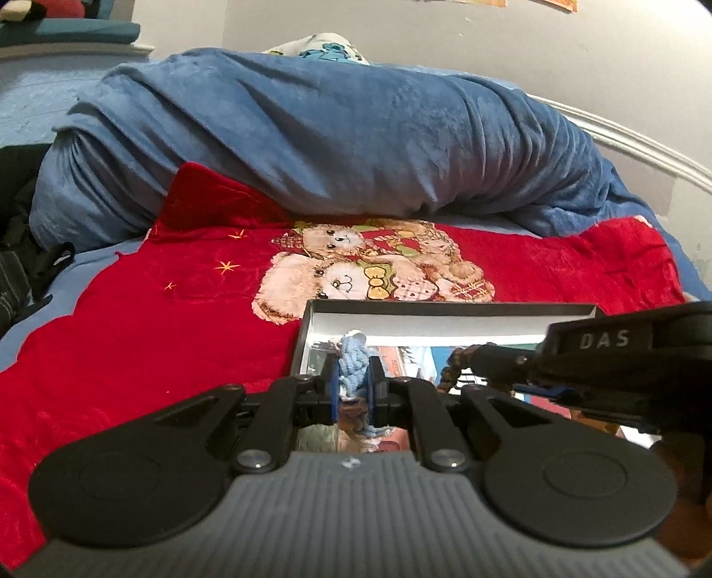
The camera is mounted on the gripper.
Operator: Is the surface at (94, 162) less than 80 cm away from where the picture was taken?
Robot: Yep
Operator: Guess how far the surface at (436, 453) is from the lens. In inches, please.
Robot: 2.4 in
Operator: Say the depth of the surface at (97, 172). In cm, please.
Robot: 38.5 cm
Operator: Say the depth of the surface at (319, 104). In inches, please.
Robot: 17.7 in
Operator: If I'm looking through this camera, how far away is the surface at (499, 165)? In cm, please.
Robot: 53.4 cm
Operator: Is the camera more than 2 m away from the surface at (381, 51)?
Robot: Nope
